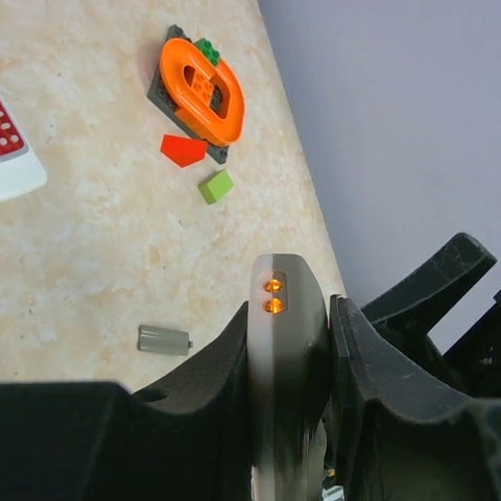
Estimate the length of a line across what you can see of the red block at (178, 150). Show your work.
Actual span ~ 4.9 cm
Endpoints: (160, 148), (205, 155)
Span in the image = sqrt((205 - 160)**2 + (155 - 148)**2) = 46 px
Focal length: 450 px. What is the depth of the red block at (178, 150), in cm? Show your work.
Distance = focal length * actual span / span in the image = 450 * 4.9 / 46 = 47.9 cm
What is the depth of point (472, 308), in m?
0.815
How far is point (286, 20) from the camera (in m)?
0.848
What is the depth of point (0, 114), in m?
0.329
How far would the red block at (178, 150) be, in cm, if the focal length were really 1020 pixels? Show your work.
Distance = focal length * actual span / span in the image = 1020 * 4.9 / 46 = 108.7 cm
